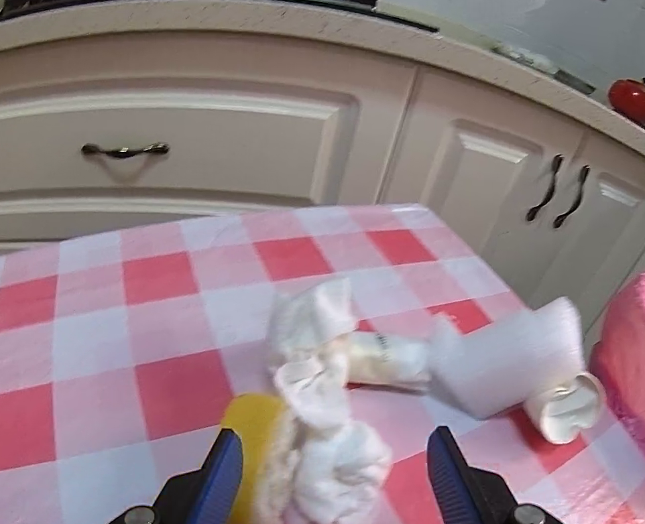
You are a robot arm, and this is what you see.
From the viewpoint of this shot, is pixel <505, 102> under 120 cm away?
Yep
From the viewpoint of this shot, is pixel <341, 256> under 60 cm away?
Yep
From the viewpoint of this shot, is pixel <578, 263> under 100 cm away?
Yep
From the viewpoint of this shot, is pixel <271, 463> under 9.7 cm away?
Nope
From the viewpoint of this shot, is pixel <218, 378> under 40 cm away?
Yep
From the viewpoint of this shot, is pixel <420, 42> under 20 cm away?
Nope
